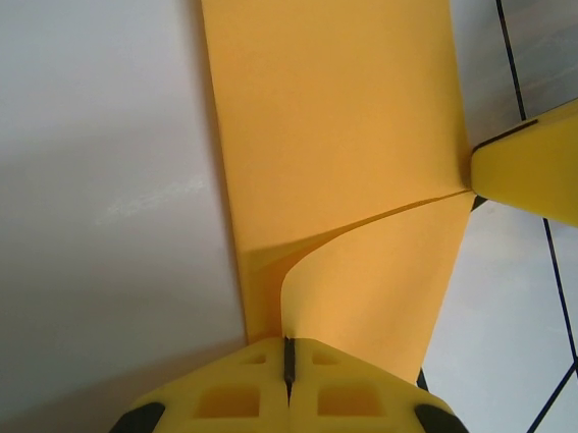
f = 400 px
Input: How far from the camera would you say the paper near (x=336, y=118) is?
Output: I'd estimate 108 mm.
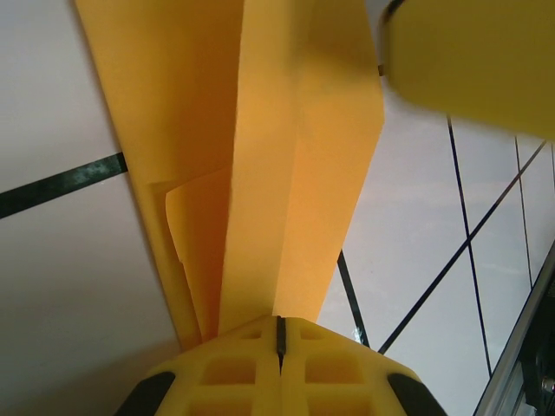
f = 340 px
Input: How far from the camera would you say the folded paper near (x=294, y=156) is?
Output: I'd estimate 93 mm.
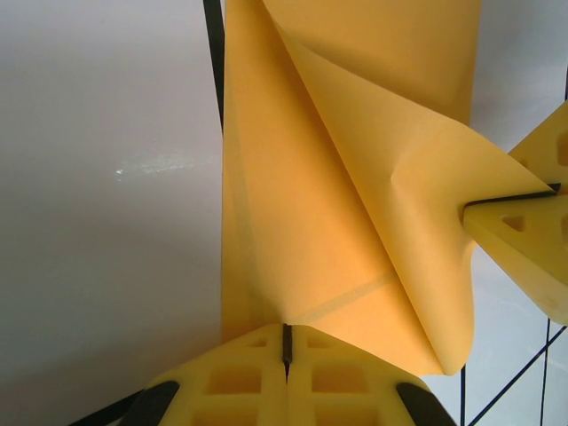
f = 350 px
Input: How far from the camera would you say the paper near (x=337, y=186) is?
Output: I'd estimate 100 mm.
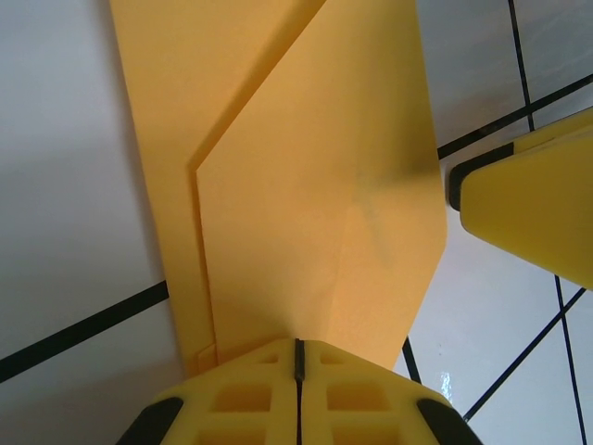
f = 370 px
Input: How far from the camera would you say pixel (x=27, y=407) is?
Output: I'd estimate 69 mm.
